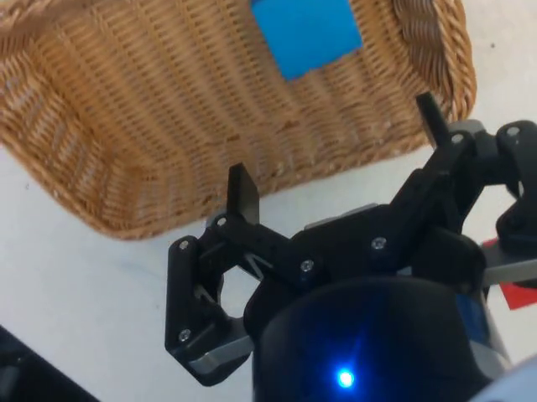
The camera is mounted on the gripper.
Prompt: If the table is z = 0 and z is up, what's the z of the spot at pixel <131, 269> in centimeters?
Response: About 0.0 cm.

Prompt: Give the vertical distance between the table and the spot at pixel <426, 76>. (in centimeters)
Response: About 3.4 cm.

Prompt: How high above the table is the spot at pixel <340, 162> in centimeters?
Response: About 5.8 cm.

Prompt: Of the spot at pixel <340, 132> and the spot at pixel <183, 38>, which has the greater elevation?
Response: The spot at pixel <340, 132>.

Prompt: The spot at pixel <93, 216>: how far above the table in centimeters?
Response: About 6.1 cm.

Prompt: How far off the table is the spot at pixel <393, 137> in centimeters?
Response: About 5.3 cm.

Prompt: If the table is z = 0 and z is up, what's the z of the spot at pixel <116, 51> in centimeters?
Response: About 1.6 cm.

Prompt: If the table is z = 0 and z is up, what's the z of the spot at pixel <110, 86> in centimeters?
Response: About 1.6 cm.

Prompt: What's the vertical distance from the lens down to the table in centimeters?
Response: About 35.1 cm.

